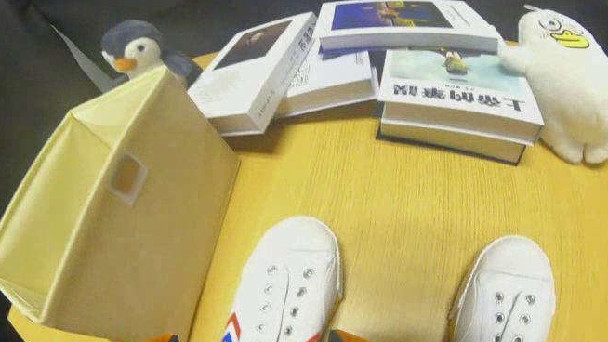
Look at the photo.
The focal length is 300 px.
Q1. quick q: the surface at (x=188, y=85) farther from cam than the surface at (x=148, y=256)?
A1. yes

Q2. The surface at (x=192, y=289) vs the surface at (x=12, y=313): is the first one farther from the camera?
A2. no

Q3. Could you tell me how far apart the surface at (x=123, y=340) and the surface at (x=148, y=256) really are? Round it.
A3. About 0.09 metres, straight-line.

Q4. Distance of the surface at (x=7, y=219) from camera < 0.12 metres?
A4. no

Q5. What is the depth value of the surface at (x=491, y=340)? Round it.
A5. About 0.15 metres.

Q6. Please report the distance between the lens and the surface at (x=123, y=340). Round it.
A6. Close to 0.17 metres.

